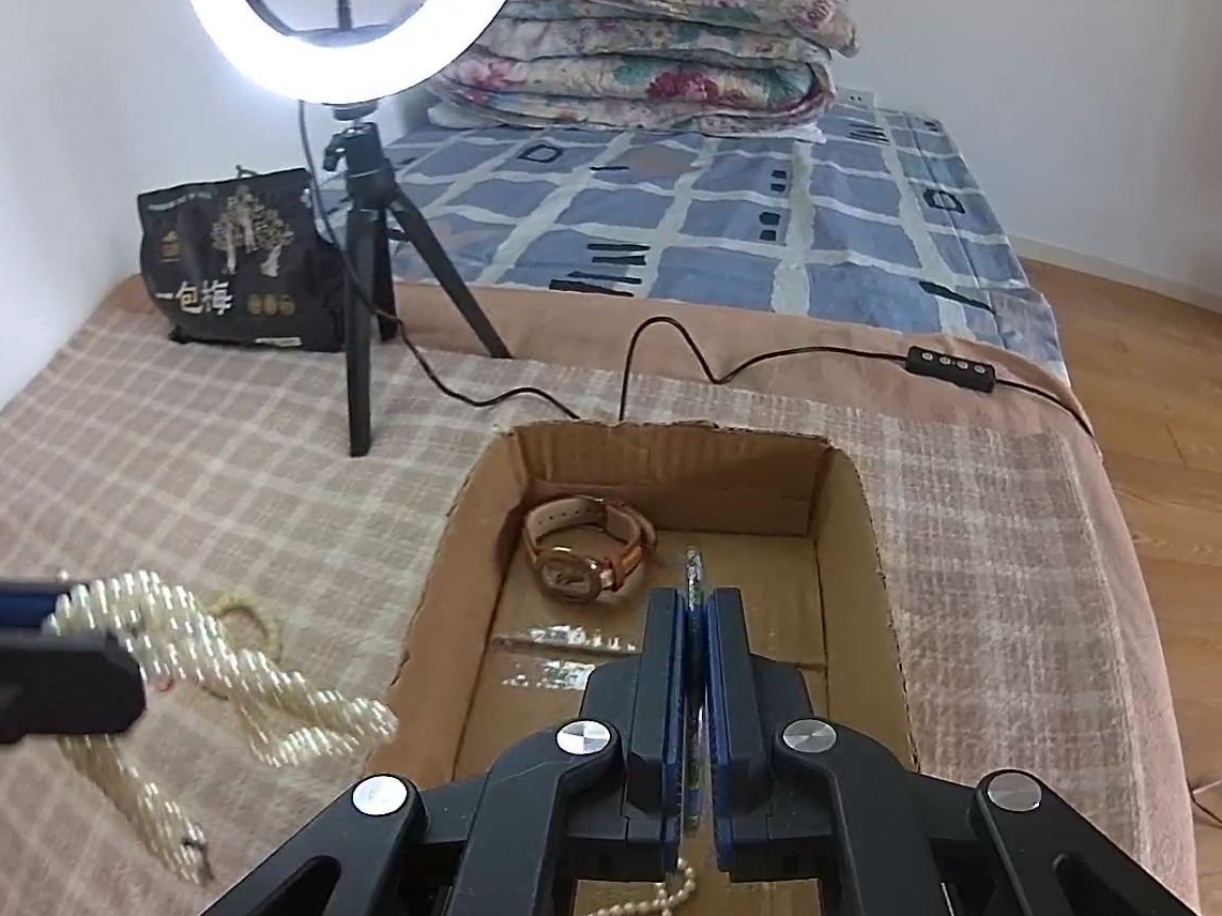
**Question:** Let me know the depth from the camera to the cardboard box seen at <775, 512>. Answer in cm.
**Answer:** Roughly 32.9 centimeters from the viewpoint.

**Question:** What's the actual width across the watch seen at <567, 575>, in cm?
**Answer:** That'd be about 5.8 centimeters.

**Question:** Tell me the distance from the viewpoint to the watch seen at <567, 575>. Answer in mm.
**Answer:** Maybe 289 millimeters.

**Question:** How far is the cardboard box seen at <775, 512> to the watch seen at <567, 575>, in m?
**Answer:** My estimate is 0.108 meters.

